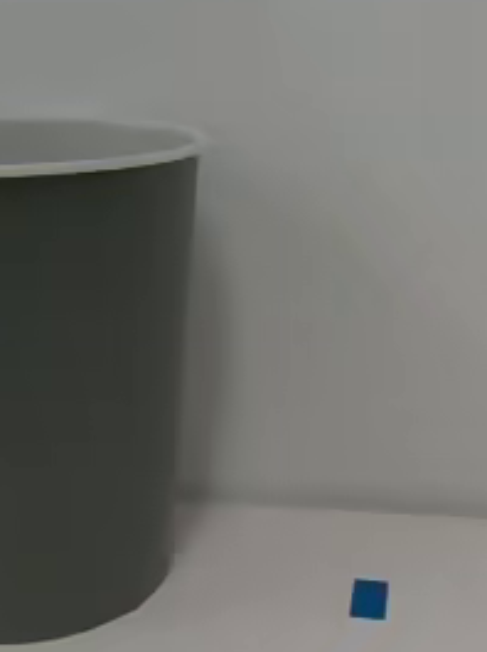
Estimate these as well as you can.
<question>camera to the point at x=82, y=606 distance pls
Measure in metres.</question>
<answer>Roughly 0.466 metres from the viewpoint.</answer>
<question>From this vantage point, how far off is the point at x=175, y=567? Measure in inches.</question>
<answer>Roughly 21.0 inches.</answer>
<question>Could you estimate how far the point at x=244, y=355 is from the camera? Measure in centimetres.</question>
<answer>The camera is 58.9 centimetres from the point at x=244, y=355.</answer>
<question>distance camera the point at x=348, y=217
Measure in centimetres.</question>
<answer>It's roughly 55.6 centimetres from the lens.</answer>
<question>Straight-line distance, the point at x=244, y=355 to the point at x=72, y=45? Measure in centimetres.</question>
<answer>Close to 19.4 centimetres.</answer>
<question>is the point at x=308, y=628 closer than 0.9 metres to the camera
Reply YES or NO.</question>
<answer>YES.</answer>
